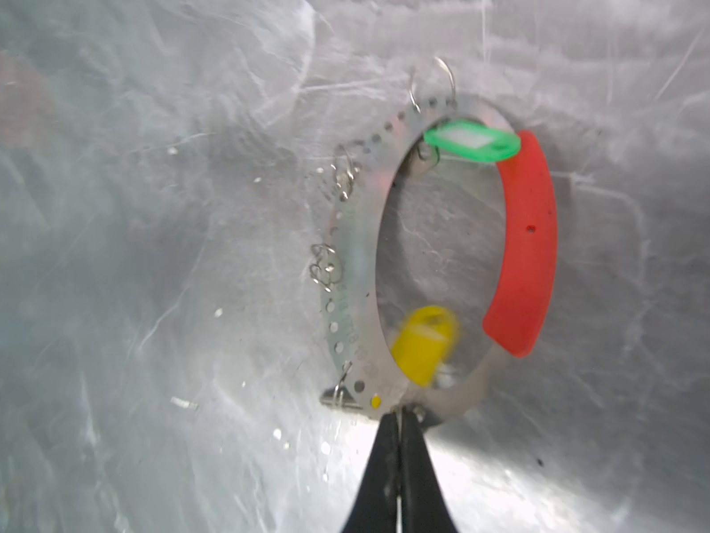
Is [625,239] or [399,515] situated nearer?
[399,515]

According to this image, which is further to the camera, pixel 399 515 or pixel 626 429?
pixel 626 429

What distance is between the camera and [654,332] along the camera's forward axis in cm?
10.2

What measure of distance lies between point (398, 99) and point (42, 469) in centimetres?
30.3

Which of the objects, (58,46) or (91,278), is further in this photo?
(58,46)

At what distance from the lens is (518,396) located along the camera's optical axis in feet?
0.39

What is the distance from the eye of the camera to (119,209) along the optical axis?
22.0cm

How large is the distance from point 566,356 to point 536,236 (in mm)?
52

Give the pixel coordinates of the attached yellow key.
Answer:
(427, 343)

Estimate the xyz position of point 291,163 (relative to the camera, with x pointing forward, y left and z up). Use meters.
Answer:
(0.172, 0.034, 0.054)

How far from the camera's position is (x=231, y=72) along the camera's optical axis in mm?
194

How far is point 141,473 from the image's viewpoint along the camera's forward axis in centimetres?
19.3

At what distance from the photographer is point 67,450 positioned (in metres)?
0.22

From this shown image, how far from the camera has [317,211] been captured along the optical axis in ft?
0.54

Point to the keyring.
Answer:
[351, 276]

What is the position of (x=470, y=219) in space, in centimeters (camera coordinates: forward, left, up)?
(13.2, -5.4, 2.0)

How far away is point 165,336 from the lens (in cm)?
19.6

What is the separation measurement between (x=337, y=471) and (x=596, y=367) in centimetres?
12.3

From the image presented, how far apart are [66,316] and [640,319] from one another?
32.5cm
